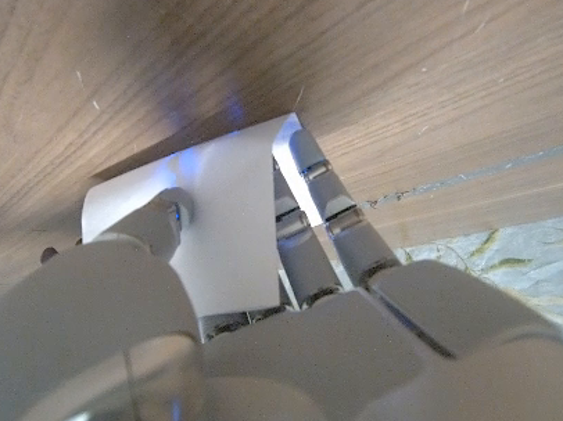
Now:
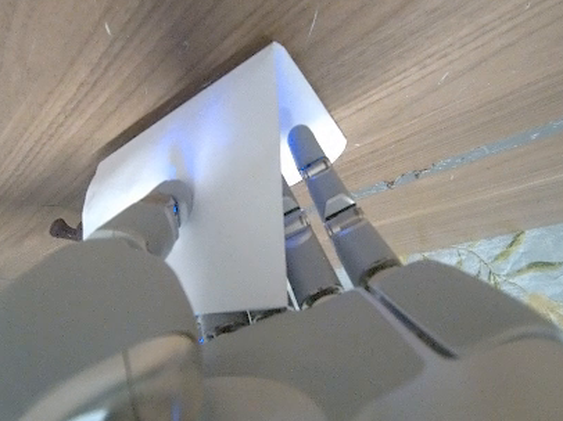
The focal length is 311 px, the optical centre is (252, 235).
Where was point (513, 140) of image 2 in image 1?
[489, 169]
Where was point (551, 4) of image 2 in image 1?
[522, 78]
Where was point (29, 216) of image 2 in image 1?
[18, 238]
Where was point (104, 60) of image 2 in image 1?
[92, 127]
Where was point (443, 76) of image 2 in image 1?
[423, 128]
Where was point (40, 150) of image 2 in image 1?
[28, 192]
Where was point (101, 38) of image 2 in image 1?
[89, 111]
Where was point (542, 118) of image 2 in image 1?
[516, 153]
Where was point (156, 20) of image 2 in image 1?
[144, 97]
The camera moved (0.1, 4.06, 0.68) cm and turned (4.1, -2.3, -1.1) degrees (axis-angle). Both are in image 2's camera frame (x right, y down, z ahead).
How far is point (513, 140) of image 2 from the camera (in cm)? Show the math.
In image 1: (489, 169)
Lens distortion: small, but non-square pixels can throw off triangulation
Depth ≈ 24.3 cm
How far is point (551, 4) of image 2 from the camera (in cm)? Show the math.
In image 1: (522, 78)
Lens distortion: small, but non-square pixels can throw off triangulation
Depth ≈ 14.2 cm
